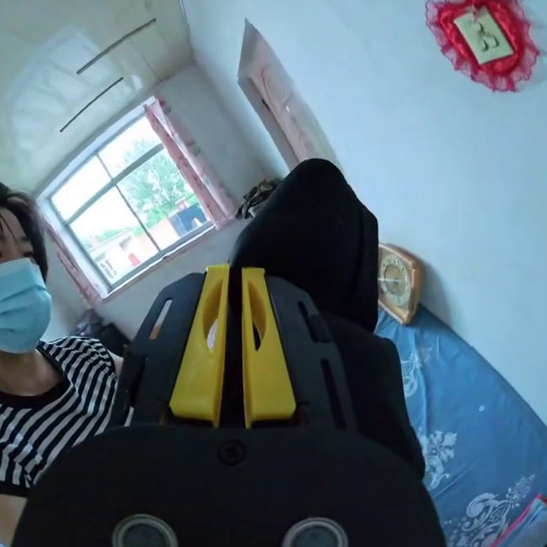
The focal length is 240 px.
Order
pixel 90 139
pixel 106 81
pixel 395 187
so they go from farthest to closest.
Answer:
1. pixel 90 139
2. pixel 106 81
3. pixel 395 187

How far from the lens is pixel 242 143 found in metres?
2.661

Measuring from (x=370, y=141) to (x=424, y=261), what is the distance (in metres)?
0.533

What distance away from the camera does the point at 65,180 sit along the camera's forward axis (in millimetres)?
2411

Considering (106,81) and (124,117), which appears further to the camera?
(124,117)

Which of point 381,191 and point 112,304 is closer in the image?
point 381,191

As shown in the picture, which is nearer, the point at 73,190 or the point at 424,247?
the point at 424,247

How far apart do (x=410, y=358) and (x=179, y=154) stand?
3035mm

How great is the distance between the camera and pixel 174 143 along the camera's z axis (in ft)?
8.255

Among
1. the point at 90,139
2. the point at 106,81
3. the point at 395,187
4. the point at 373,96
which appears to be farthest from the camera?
the point at 90,139

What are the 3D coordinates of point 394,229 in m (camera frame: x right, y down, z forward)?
(0.571, -0.200, 1.031)

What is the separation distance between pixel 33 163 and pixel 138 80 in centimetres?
168.2

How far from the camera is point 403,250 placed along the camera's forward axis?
1.038m

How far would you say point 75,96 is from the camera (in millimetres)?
1424

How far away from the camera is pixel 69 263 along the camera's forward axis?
2.575m

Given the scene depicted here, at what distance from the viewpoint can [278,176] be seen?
2.467 m

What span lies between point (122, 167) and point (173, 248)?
4.491ft

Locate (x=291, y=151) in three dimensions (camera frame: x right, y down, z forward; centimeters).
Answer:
(18.6, -107.1, 194.1)

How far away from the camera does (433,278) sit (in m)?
0.902

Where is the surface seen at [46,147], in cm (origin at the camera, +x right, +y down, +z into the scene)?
(-263.7, -155.2, 170.7)

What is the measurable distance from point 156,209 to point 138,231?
0.417 metres

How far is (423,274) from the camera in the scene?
0.971 metres

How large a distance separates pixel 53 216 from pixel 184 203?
6.973 ft
